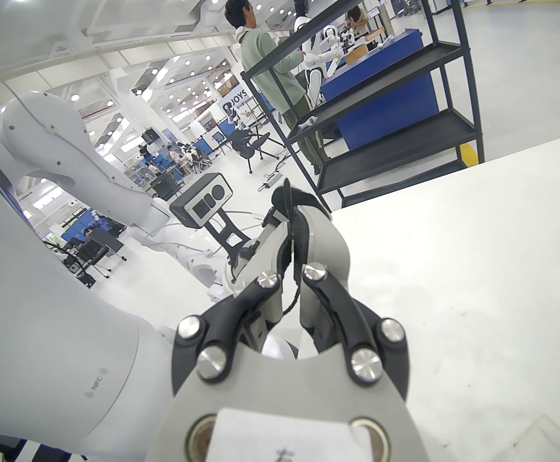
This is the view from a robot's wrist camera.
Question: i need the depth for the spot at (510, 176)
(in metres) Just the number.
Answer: 0.353

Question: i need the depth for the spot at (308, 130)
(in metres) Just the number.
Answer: 1.077

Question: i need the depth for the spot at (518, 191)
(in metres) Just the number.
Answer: 0.326

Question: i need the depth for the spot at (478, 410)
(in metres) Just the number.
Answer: 0.190

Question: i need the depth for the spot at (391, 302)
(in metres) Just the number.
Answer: 0.318

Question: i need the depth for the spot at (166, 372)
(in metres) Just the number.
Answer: 0.342

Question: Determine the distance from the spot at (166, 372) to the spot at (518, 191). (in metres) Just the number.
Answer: 0.666

